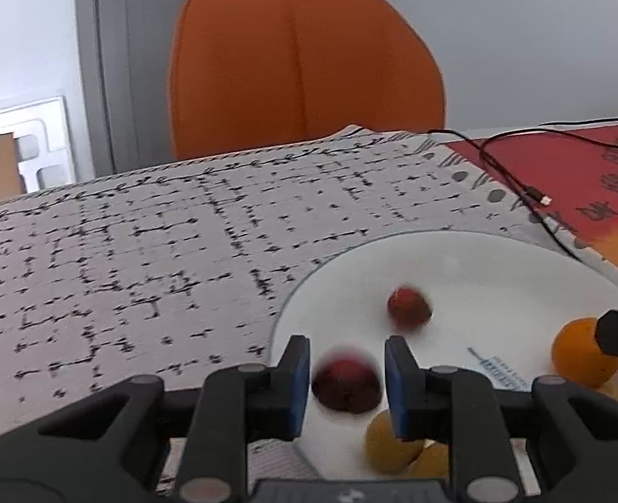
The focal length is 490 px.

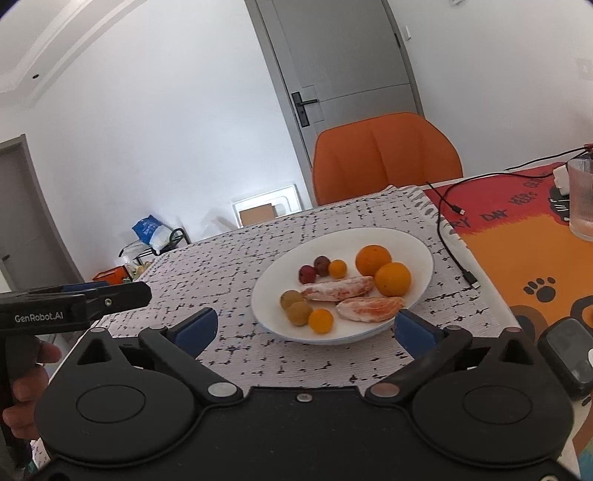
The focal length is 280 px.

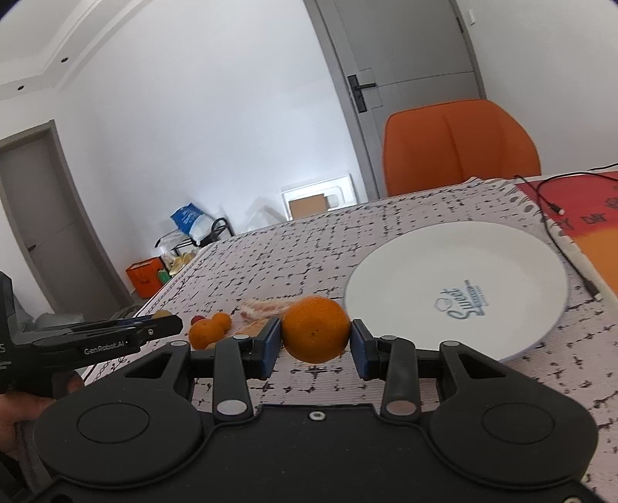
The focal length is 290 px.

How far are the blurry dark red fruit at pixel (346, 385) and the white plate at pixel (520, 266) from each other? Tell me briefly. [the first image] Roughly 19.0 cm.
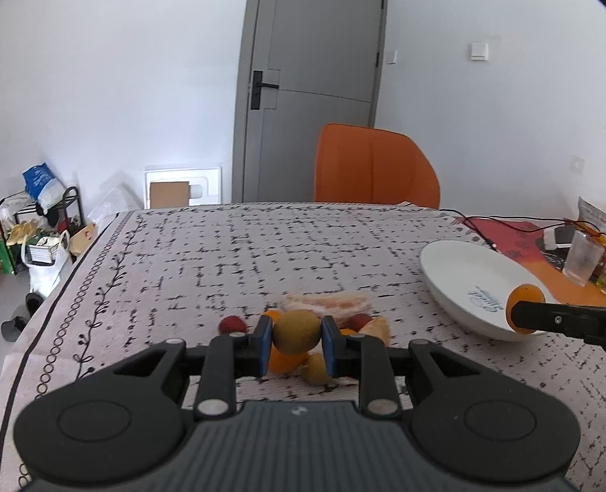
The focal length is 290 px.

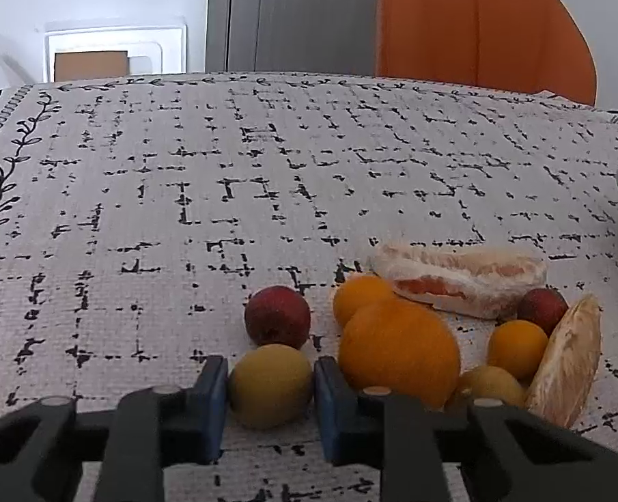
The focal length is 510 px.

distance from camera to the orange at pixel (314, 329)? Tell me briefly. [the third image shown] It's about 11.8 cm away.
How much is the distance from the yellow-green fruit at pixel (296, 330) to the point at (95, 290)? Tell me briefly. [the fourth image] Approximately 25.2 cm.
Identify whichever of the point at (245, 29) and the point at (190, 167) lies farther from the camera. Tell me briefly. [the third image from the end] That's the point at (190, 167).
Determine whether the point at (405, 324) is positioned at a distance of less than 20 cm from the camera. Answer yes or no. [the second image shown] yes
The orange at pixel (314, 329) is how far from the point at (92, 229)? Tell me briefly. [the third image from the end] I get 296.7 cm.
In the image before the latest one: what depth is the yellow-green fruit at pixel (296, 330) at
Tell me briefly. The camera is 13.4 cm from the yellow-green fruit at pixel (296, 330).
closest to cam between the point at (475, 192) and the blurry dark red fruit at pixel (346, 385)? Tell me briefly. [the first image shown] Closer: the blurry dark red fruit at pixel (346, 385)
